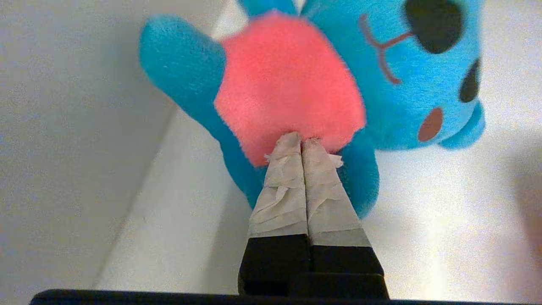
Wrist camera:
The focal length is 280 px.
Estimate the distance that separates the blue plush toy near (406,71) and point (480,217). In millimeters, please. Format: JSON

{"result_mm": 104}

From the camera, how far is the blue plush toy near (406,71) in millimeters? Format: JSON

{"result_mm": 139}

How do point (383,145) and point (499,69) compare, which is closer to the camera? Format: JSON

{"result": "point (383,145)"}

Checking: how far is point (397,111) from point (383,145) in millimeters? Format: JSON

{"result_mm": 22}

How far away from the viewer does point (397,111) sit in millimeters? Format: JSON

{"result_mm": 151}

